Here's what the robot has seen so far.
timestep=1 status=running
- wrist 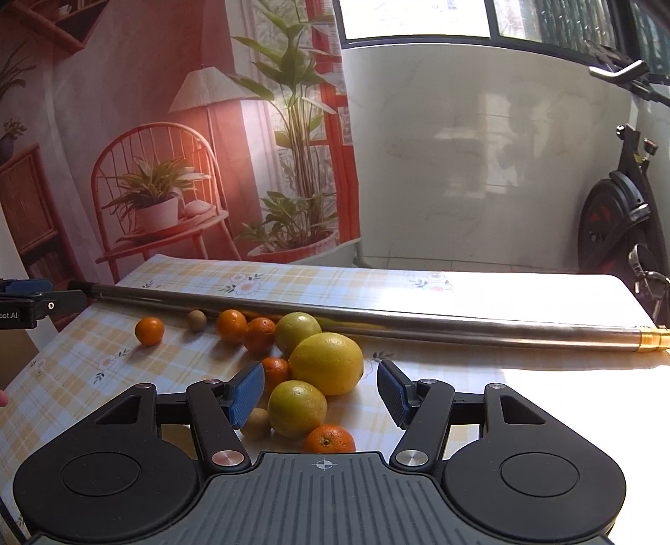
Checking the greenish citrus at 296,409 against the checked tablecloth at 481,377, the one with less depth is the greenish citrus.
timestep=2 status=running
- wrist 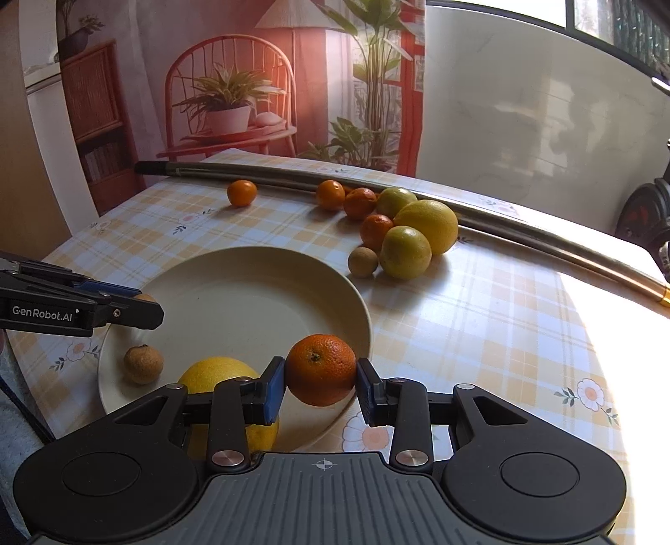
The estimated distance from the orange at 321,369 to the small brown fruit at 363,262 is 161 millimetres.
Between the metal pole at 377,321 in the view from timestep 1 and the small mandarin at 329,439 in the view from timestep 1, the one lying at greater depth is the metal pole.
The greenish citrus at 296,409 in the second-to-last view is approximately 46 millimetres in width.
